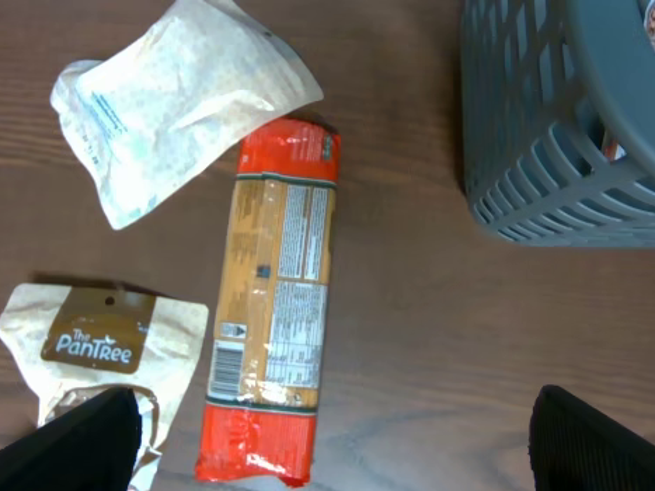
Pulling the white pouch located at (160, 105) toward the side edge of the photo it's closest to: right or left?
left

If the screen darkens row by row starting at the top, which of the orange pack or the white pouch goes dark first?
the white pouch

If this photo were printed on thin paper and viewed through the back against a light, would the packet located at (91, 338) appear to the left or right of the orange pack?
right

From the camera's view, can you rule out the packet located at (91, 338) being to the left of the orange pack?
no

